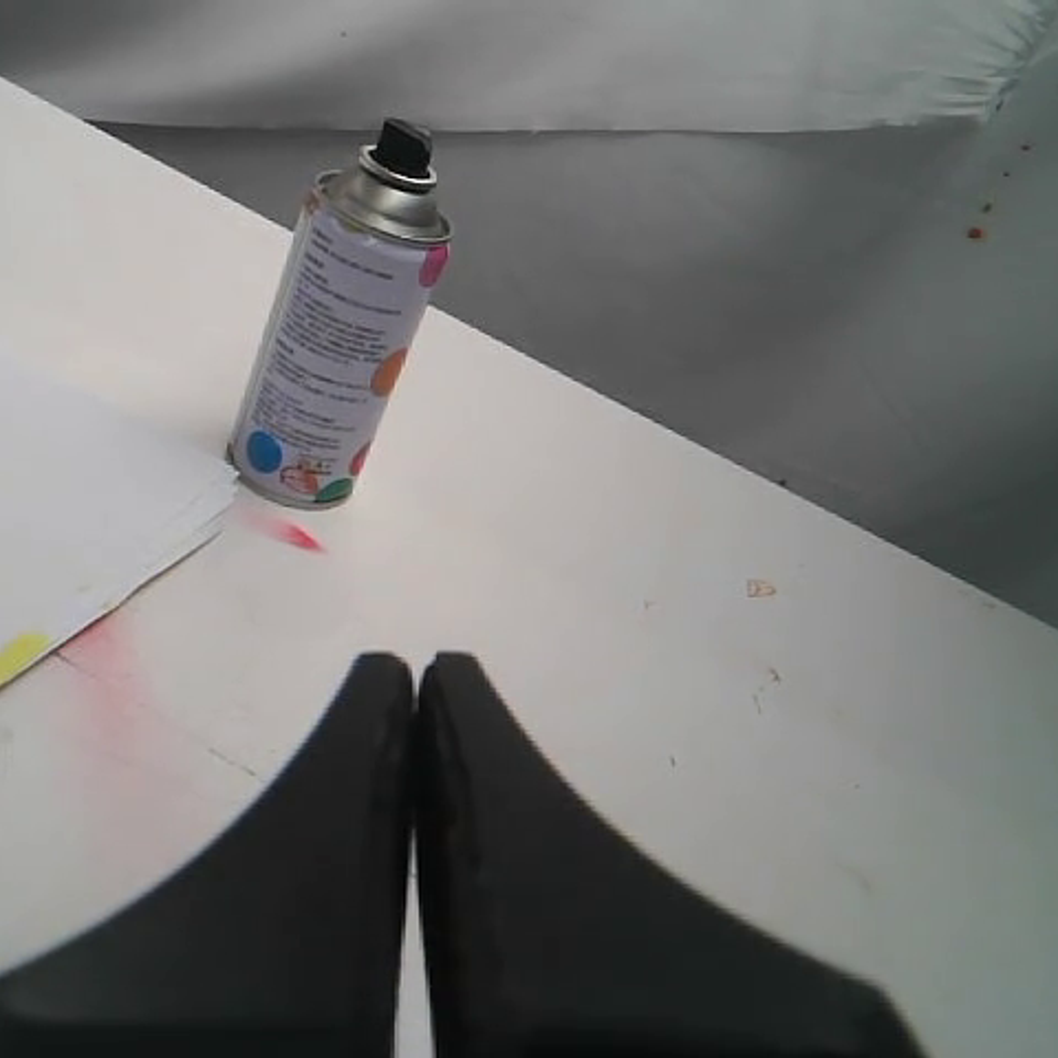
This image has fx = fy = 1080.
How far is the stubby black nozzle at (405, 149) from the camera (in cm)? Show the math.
Actual span ≈ 1.8 cm
Endpoints: (377, 138), (428, 159)
Apparent span = sqrt((428 - 377)^2 + (159 - 138)^2) = 55 px
Depth = focal length * actual span / apparent span = 1080 * 1.8 / 55 = 35.3 cm
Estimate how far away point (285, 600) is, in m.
0.423
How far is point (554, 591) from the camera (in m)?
0.491
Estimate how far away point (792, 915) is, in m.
0.378
